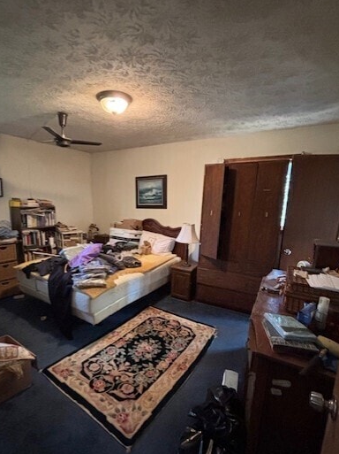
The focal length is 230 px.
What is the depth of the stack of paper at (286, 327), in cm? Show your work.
Opposite edges: (266, 312), (310, 342)
Real size ≈ 27.4 cm
Apparent size = sqrt((310 - 266)^2 + (342 - 312)^2) = 53 px
Distance from the camera = focal length * real size / apparent size = 230 * 27.4 / 53 = 118.9 cm
